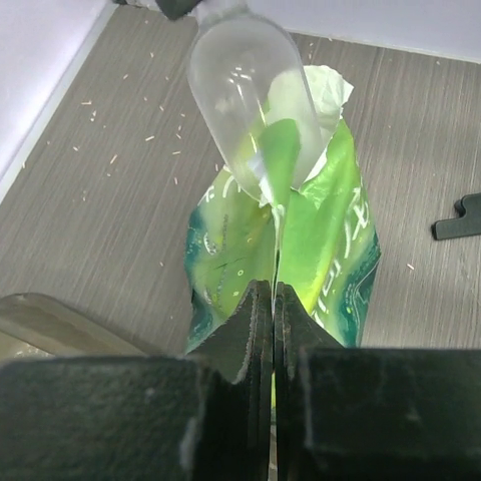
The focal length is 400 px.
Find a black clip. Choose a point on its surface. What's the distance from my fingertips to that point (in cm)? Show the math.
Where the fingertips would meet: pixel (271, 290), depth ≈ 14.9 cm
Black clip: pixel (478, 219), depth ≈ 42.5 cm
Forward = object depth − fingertip depth = 42.5 − 14.9 = 27.6 cm
Right of the fingertips ≈ 21.8 cm
Down from the fingertips ≈ -4.3 cm
Straight-line distance = √(forward² + right² + down²) = √(27.6² + 21.8² + (-4.3)²) = 35.4 cm
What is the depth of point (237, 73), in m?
0.193
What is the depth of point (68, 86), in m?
0.551
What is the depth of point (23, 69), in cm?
51.7
